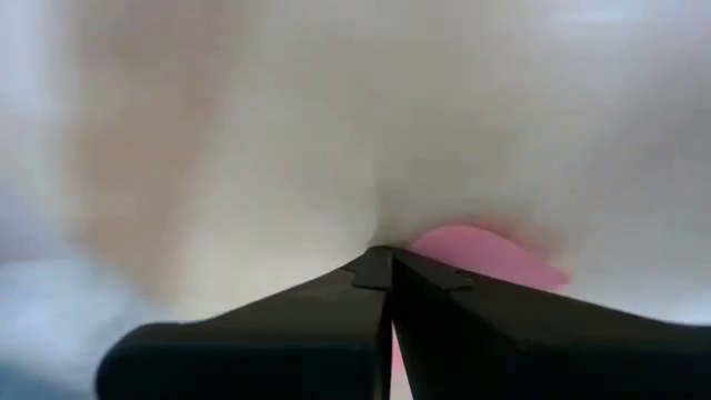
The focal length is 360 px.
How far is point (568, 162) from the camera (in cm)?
6.7
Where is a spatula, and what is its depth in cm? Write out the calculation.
Position in the image: (488, 250)
Opposite edges: (424, 233), (567, 278)
Span in the image = sqrt((567 - 424)^2 + (278 - 233)^2) = 150 px
Physical span: about 3.7 cm
Distance = focal length * physical span / span in the image = 360 * 3.7 / 150 = 8.9 cm
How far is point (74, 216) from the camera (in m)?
0.10
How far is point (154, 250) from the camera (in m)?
0.10
